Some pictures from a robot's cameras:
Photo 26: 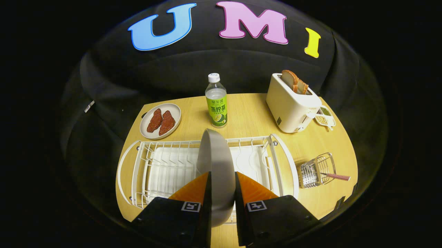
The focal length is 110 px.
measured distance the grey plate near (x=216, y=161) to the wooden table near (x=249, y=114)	361 millimeters
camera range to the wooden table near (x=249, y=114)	444 millimeters
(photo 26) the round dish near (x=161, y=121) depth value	410 millimeters
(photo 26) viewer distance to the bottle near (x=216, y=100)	293 millimeters
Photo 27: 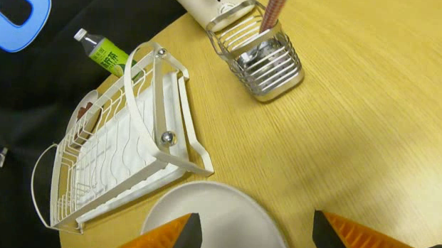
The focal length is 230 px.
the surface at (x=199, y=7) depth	386 millimeters
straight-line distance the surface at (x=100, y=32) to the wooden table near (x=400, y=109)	826 millimeters
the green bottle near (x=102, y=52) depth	456 millimeters
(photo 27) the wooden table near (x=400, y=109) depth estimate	181 millimeters
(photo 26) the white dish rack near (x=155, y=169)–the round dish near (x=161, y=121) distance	220 millimeters
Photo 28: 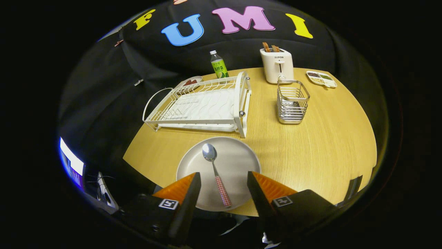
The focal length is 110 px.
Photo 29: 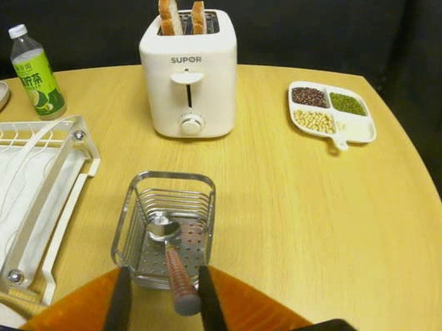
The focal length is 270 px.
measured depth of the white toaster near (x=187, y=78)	303 millimeters
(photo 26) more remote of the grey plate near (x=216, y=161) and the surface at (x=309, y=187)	The surface at (x=309, y=187)
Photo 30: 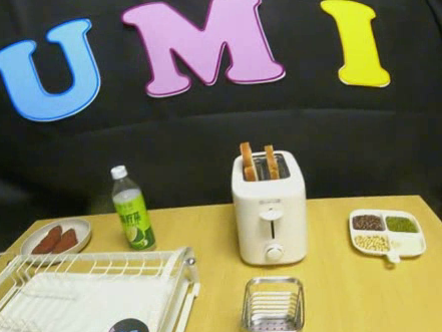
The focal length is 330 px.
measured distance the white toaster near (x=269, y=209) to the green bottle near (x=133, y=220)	275 millimeters
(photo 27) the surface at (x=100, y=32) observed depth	652 millimeters
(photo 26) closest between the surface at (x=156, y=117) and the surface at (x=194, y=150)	The surface at (x=194, y=150)
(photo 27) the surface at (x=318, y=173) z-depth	207 millimeters
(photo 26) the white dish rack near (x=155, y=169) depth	295 millimeters
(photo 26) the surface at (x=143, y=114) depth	486 millimeters
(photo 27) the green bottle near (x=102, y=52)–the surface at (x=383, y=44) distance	529 millimeters
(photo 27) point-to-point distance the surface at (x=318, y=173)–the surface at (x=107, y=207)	353 millimeters
